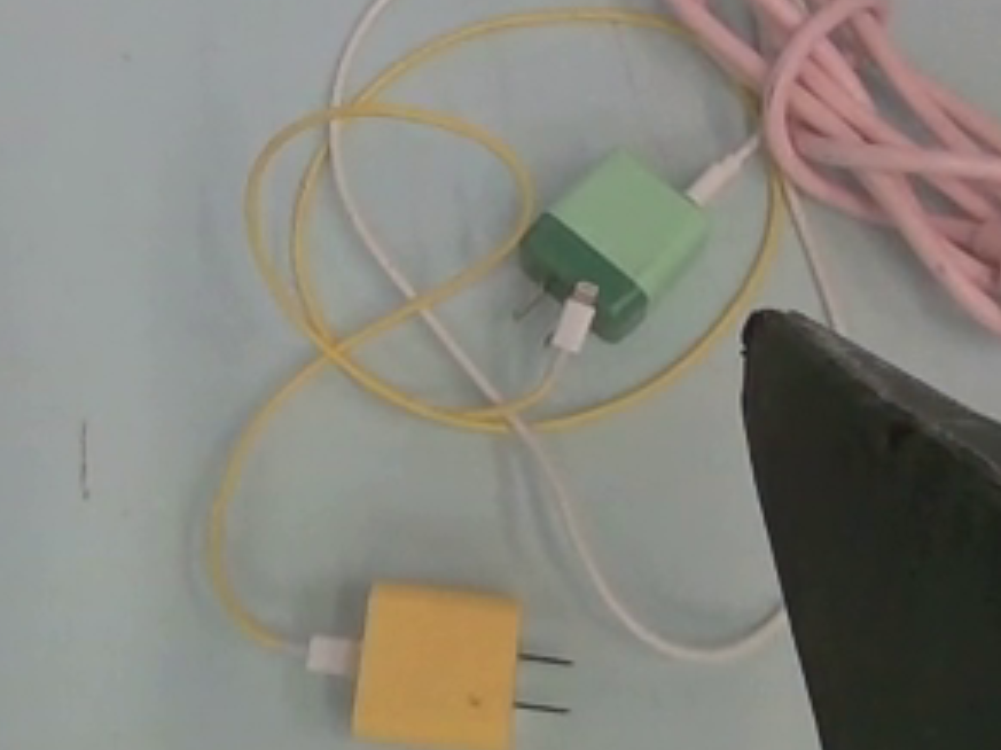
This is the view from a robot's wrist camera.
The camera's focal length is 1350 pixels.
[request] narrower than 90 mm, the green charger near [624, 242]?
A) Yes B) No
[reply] A) Yes
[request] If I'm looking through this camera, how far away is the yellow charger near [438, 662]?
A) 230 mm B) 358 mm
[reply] B) 358 mm
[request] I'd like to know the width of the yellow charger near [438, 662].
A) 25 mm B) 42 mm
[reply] B) 42 mm
